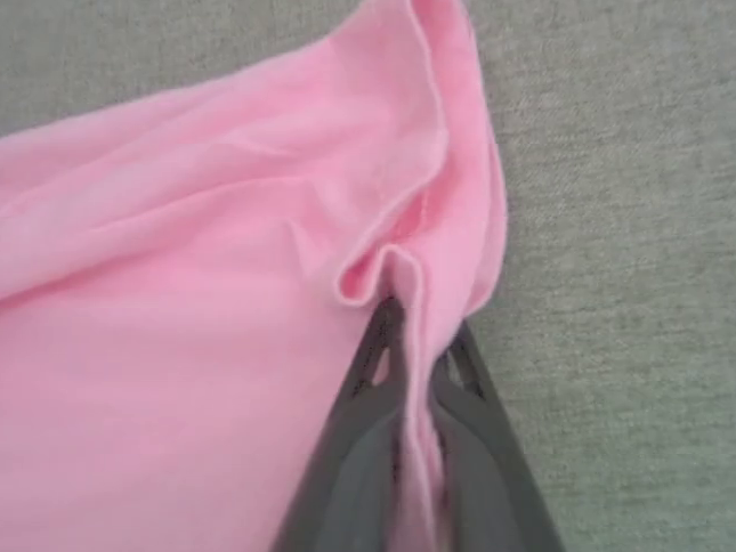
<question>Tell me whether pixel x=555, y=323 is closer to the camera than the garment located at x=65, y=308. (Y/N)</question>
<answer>Y</answer>
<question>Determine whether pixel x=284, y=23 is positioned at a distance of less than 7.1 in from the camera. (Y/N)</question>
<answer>Y</answer>
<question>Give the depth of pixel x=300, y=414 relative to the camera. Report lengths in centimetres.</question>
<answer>Roughly 11 cm</answer>
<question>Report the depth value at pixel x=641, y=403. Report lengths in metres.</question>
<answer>Roughly 0.10 m</answer>
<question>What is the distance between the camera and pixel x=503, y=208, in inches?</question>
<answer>Roughly 4 in</answer>
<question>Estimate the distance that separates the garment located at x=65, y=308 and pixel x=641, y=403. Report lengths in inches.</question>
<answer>Roughly 5 in</answer>
